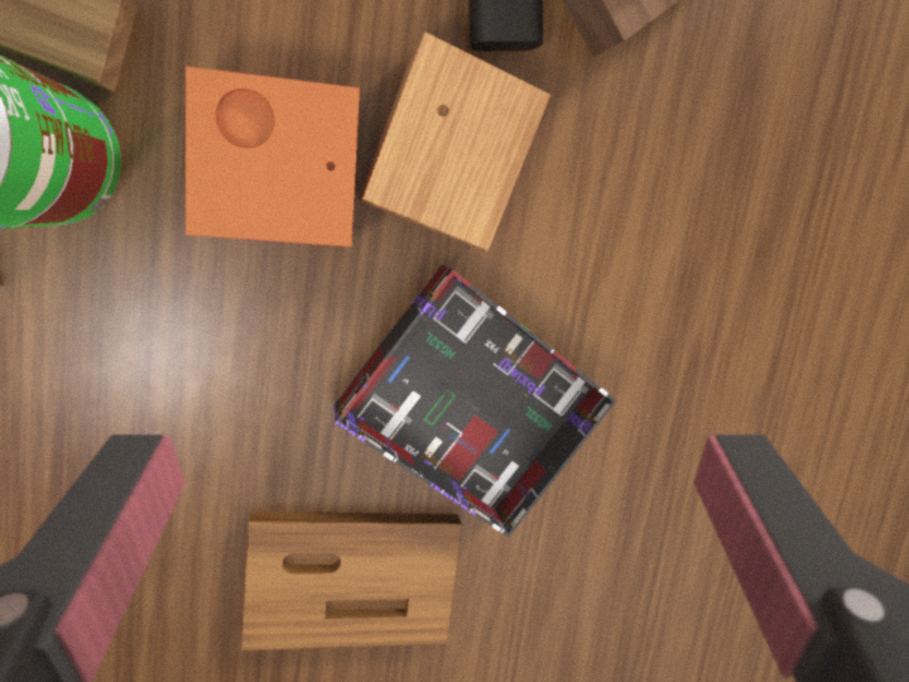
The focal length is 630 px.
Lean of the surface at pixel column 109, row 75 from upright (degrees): 0 degrees
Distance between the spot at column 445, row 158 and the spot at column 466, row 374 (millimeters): 124 millimetres
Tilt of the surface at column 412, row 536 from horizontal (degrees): 0 degrees
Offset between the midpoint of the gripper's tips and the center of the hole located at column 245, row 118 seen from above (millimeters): 96 millimetres
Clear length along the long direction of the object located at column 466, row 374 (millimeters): 117 millimetres
